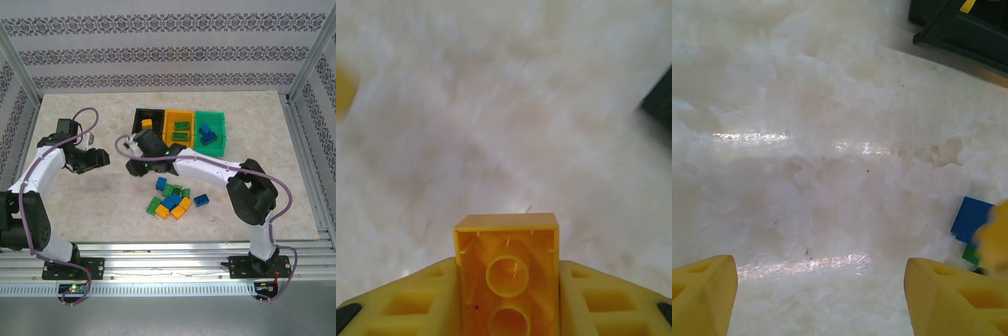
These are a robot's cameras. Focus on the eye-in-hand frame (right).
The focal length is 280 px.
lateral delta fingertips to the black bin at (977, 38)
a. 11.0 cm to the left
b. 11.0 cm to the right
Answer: b
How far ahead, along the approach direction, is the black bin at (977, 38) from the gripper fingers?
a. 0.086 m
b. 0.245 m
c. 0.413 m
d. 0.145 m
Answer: d
